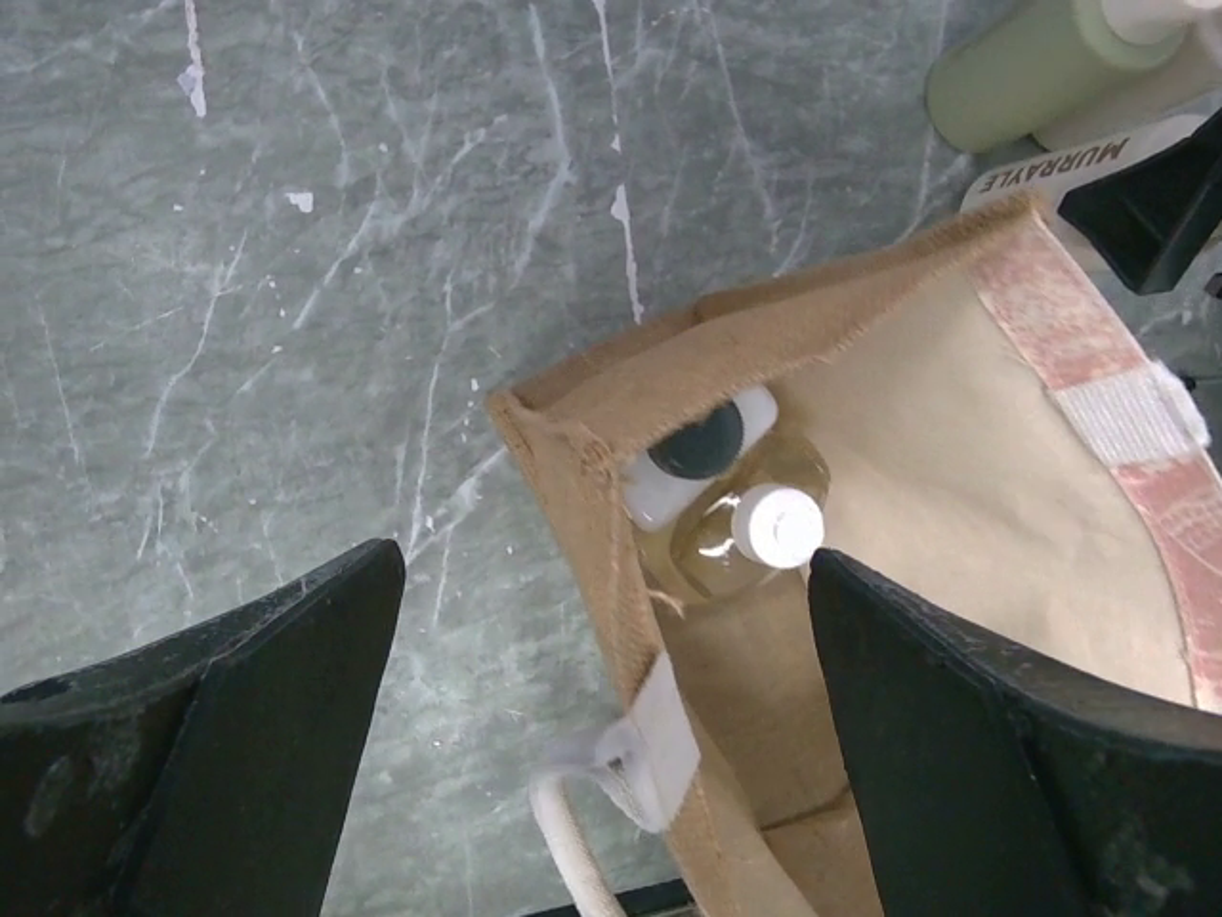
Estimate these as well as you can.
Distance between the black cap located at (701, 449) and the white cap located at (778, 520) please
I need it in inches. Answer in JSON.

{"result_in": 1.5}

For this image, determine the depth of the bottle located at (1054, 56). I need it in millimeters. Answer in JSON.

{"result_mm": 385}

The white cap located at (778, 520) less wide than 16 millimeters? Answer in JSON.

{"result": false}

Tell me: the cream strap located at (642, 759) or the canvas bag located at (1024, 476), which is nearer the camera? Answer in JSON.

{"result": "cream strap"}

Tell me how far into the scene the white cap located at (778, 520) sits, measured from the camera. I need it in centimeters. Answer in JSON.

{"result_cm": 27.3}

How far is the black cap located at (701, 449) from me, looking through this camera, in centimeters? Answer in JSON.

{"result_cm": 27.2}

